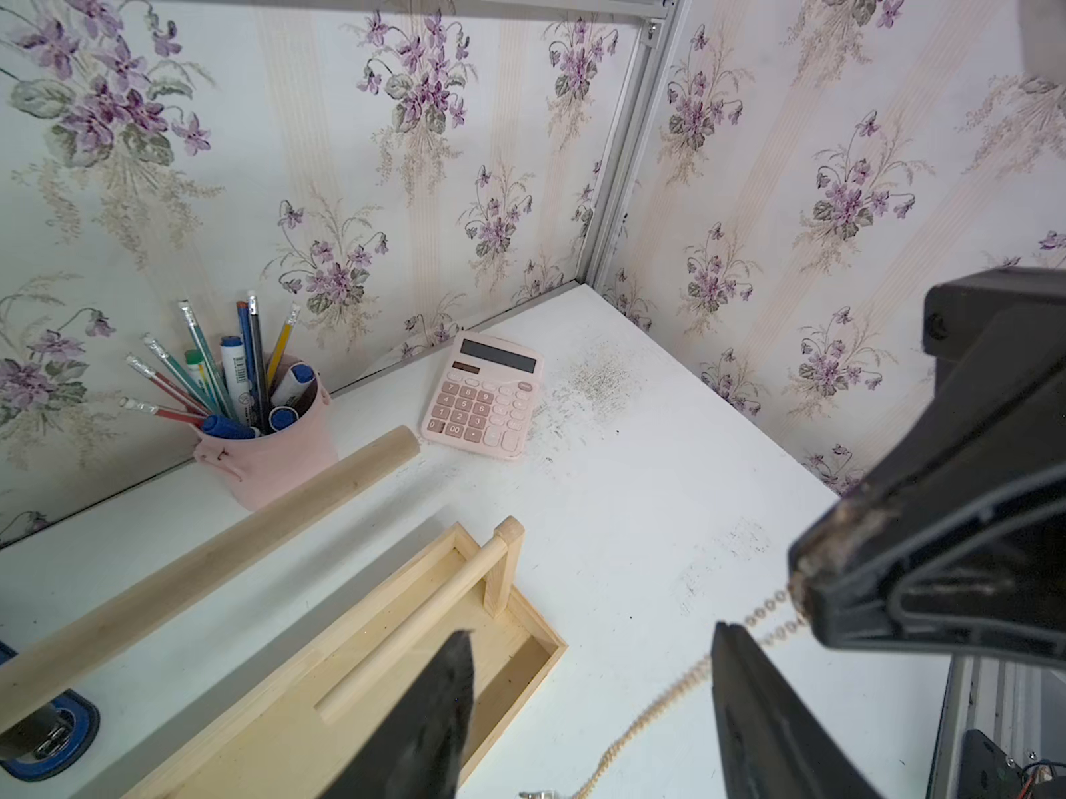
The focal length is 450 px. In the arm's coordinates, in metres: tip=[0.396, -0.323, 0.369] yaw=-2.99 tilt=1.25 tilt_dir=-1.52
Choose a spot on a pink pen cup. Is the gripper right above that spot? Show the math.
Pink pen cup: at (264, 467)
Spot straight below the gripper: (472, 798)
Error right in the image ≈ -0.213 m
Error up in the image ≈ 0.190 m
Image right, in the arm's axes = (cos(yaw), sin(yaw)) = (cos(-2.99), sin(-2.99)) = (-0.989, -0.151)
Image up, in the arm's axes = (-sin(yaw), cos(yaw)) = (0.151, -0.989)
Move = error right × image right + error up × image up = -0.213 × (-0.989, -0.151) + 0.190 × (0.151, -0.989) = (0.239, -0.156) m
Goal = tip + move = (0.396, -0.323) + (0.239, -0.156) = (0.635, -0.479) m
Distance to move = √(0.239² + (-0.156)²) = 0.285 m
Lined up (within 0.02 m)? 0.285 ≥ 0.02, so no
